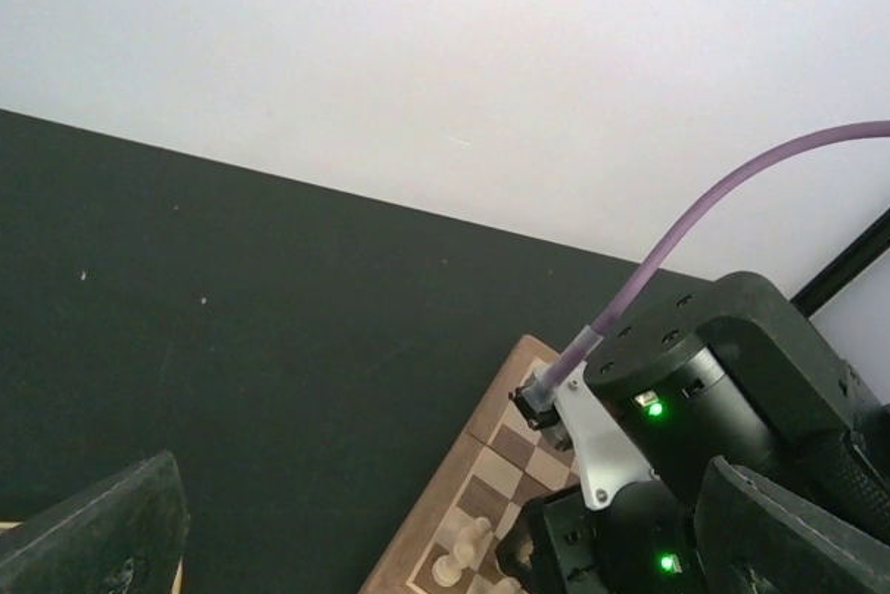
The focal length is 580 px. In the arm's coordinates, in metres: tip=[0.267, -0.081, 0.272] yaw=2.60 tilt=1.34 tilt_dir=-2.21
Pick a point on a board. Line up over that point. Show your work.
Board: at (501, 465)
Spot straight below the gripper: below the image
Offset right in the image: about 0.136 m
Offset up in the image: about 0.185 m
Image right, in the arm's axes = (cos(yaw), sin(yaw)) = (cos(2.60), sin(2.60)) = (-0.857, 0.516)
Image up, in the arm's axes = (-sin(yaw), cos(yaw)) = (-0.516, -0.857)
Move = offset right * image right + offset up * image up = 0.136 * (-0.857, 0.516) + 0.185 * (-0.516, -0.857) = (-0.212, -0.088) m
Goal = tip + move = (0.267, -0.081) + (-0.212, -0.088) = (0.055, -0.169) m
Distance to move = sqrt((-0.212)^2 + (-0.088)^2) = 0.230 m
Already lined up (within 0.02 m)? 0.230 >= 0.02, so no
